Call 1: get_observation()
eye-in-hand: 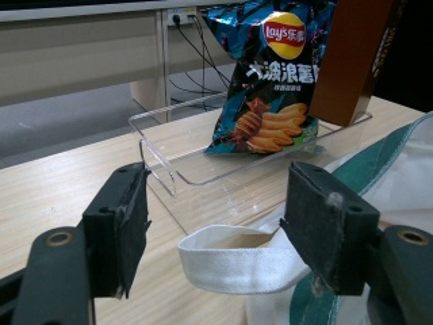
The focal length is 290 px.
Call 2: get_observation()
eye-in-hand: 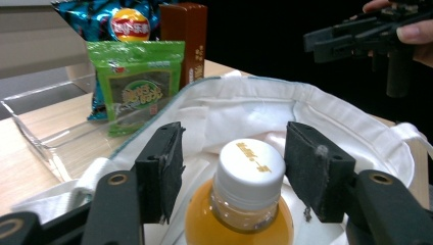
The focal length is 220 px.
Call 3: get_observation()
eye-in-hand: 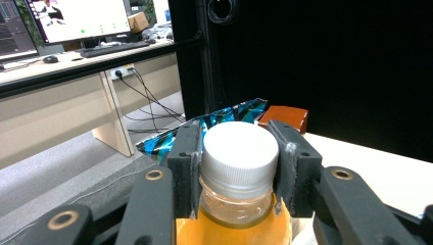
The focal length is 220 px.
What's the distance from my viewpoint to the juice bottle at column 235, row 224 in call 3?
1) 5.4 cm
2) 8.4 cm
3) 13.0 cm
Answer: 2
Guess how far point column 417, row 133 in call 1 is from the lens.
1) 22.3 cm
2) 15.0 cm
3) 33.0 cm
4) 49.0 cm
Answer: 1
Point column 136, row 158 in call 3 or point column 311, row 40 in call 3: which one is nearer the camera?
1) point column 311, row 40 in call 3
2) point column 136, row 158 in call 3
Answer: 1
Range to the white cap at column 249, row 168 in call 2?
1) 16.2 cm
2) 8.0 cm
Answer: 2
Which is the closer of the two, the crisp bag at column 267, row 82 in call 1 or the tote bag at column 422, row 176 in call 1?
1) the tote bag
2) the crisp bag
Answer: 1
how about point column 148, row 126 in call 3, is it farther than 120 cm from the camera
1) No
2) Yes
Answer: 2
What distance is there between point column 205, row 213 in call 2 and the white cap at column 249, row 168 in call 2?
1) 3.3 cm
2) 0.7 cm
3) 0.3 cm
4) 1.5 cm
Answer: 1
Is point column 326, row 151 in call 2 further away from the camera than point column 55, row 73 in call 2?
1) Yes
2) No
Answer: 2
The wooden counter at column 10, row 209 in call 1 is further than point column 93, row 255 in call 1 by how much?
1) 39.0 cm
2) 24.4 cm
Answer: 2
